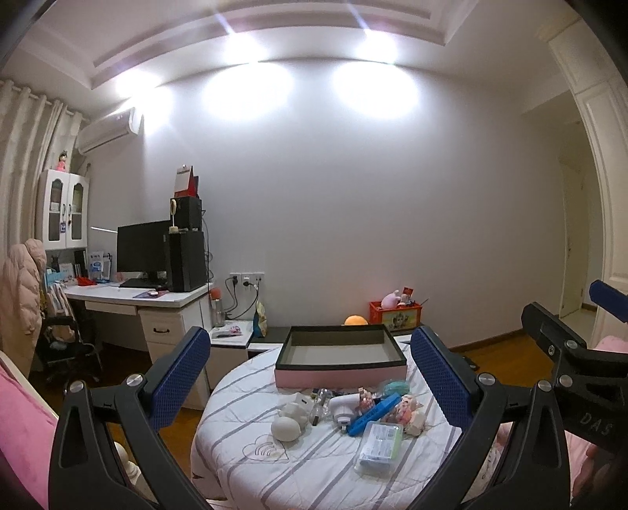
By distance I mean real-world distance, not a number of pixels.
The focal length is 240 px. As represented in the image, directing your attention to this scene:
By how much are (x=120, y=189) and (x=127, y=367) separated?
5.086 ft

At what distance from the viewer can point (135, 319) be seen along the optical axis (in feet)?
5.592

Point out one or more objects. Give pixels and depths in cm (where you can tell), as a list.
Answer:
- table (243,467)
- blue bar (373,414): 31.7 cm
- white egg (285,428): 30.2 cm
- clear case (380,441)
- pink box (340,359)

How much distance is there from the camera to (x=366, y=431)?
0.928 feet

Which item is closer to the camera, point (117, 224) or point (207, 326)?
point (207, 326)

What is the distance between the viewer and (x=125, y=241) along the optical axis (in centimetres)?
145.2

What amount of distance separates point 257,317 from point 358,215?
96.0 cm

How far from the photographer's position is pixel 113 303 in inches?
42.99

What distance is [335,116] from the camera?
160.1 centimetres

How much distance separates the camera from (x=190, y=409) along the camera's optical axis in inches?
46.04

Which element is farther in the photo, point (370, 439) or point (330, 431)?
point (330, 431)

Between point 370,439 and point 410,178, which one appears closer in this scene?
point 370,439

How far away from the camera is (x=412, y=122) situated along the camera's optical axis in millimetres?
1610

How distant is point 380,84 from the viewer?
158.4 centimetres

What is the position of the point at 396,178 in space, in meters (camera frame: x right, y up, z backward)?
(0.649, 0.588, -1.638)

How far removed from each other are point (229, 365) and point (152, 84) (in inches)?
100.30

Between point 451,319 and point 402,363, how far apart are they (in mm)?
1628

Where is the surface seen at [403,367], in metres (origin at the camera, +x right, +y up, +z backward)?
(0.200, -0.231, -0.446)
